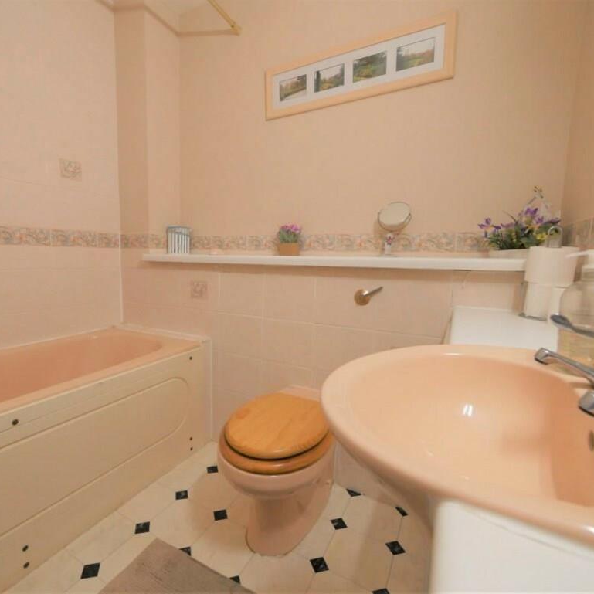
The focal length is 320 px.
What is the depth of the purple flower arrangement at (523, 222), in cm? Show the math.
Edge pixels: (486, 245), (548, 205)
Real size ≈ 25.1 cm
Apparent size = √((548 − 486)² + (245 − 205)²) = 74 px
Distance = focal length × real size / apparent size = 320 × 25.1 / 74 = 108.5 cm
